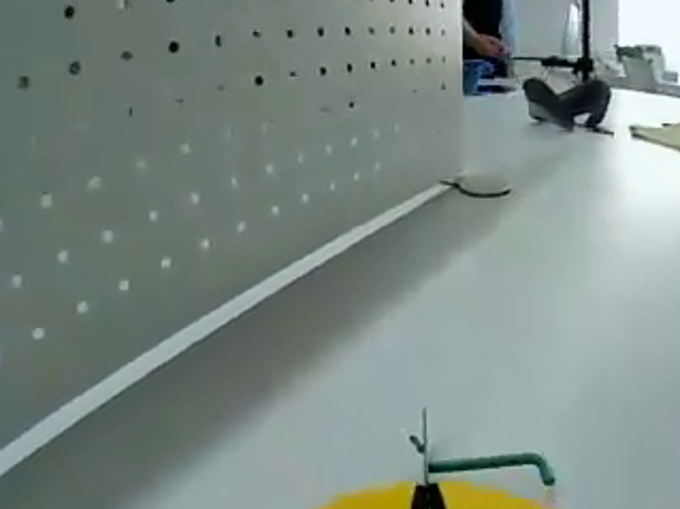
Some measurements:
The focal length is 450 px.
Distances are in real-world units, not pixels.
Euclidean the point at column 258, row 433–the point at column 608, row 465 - 5.5 in
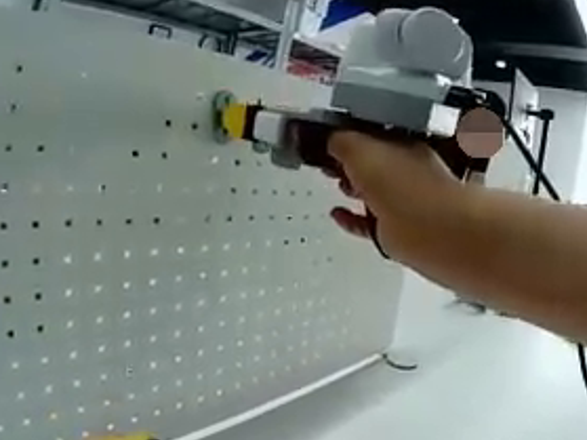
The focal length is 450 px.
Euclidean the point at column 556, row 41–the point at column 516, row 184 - 143.6 in
